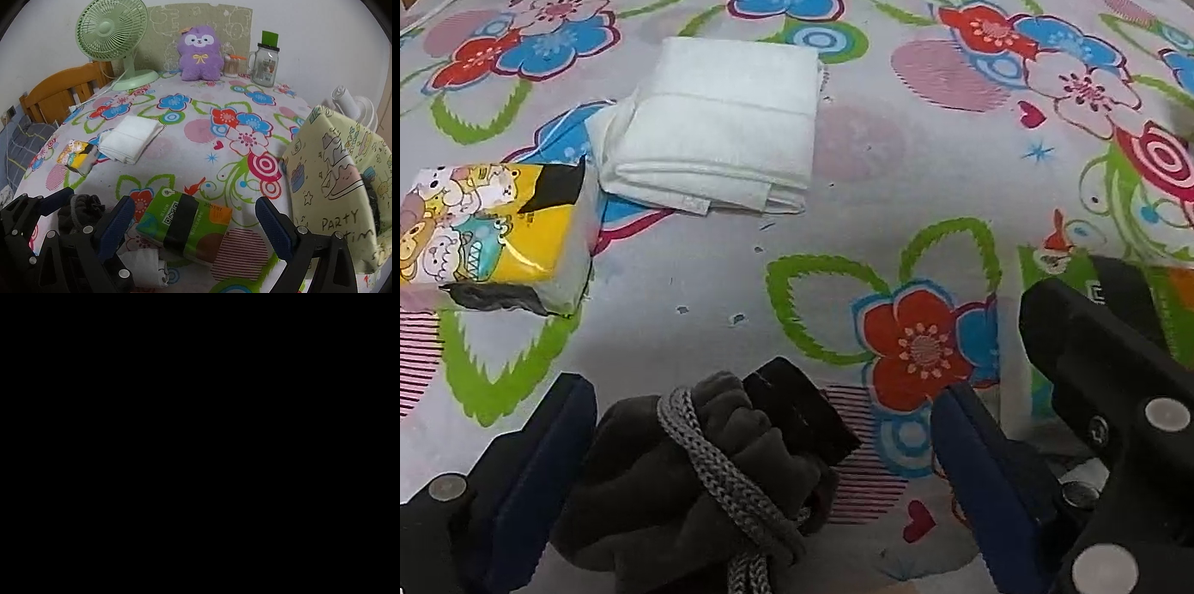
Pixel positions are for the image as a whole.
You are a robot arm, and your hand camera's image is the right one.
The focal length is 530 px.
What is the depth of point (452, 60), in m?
0.278
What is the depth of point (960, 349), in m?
0.143
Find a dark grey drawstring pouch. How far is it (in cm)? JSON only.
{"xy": [702, 508], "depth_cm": 9.0}
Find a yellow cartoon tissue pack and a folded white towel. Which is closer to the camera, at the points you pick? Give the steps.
Yellow cartoon tissue pack: pixel (490, 235), depth ≈ 14.7 cm
Folded white towel: pixel (721, 124), depth ≈ 17.7 cm
Comparison: 14.7 < 17.7
Closer: yellow cartoon tissue pack
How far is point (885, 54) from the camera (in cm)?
24.6
